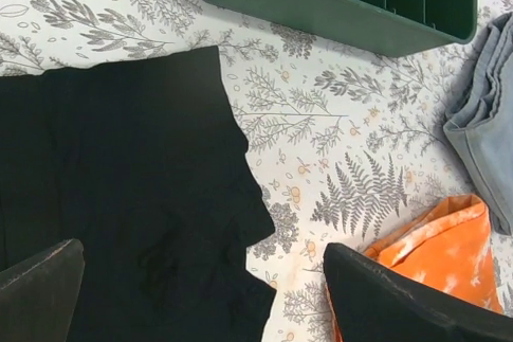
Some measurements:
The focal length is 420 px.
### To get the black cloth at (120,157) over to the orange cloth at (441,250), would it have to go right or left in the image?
right

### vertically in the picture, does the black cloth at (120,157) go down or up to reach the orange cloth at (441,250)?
down

